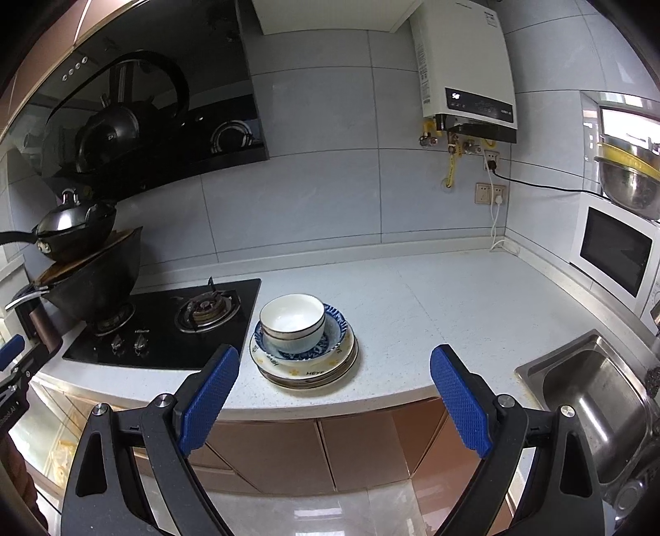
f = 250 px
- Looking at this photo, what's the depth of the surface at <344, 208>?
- 34.2 in, roughly.
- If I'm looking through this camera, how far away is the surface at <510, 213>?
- It's roughly 37.6 in from the lens.
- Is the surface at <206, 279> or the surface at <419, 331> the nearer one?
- That would be the surface at <419, 331>.
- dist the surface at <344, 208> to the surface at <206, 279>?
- Best guess: 23.0 in.
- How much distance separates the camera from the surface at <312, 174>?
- Estimated at 31.4 in.
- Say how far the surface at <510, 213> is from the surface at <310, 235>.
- Just about 37.0 in.
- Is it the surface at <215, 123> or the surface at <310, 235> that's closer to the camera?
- The surface at <215, 123> is the nearer one.
